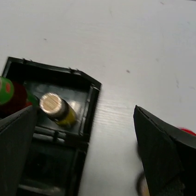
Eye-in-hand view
How far must you still advance to be level with the yellow label at (x=67, y=118)?
A. 0.8 centimeters
B. 1.6 centimeters
C. 3.3 centimeters
D. 6.6 centimeters
D
Q: lateral offset of the yellow label at (x=67, y=118) from the end effector's fingertips.
A. left: 3.4 centimeters
B. right: 3.4 centimeters
A
